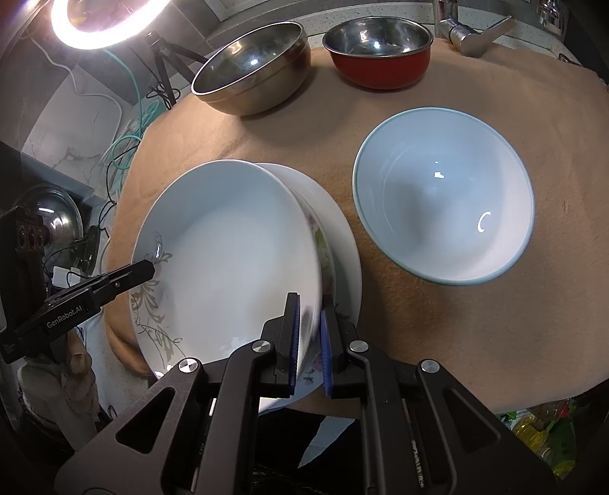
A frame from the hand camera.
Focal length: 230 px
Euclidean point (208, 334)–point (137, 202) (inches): 11.0
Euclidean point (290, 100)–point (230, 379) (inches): 10.4
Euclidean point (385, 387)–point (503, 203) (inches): 4.9
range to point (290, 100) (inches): 9.2
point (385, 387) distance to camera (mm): 57
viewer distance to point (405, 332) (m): 0.141
